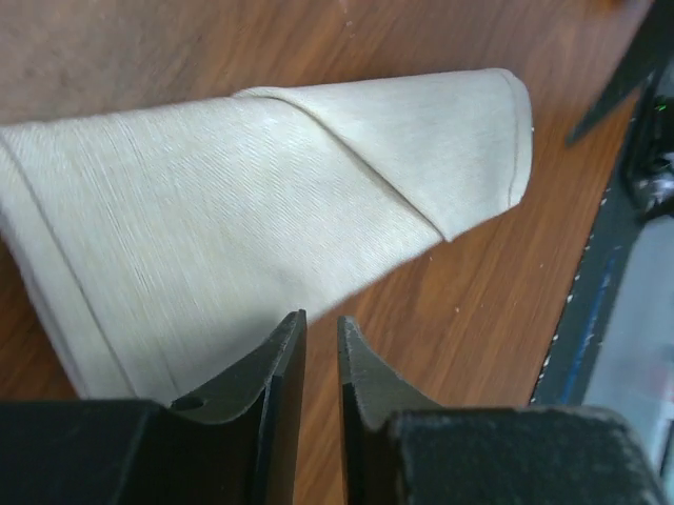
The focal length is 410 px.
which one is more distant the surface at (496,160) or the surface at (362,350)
The surface at (496,160)
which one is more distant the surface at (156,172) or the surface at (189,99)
The surface at (189,99)
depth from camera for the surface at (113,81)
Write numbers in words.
Thirteen centimetres
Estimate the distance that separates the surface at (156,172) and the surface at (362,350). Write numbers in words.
Eight centimetres
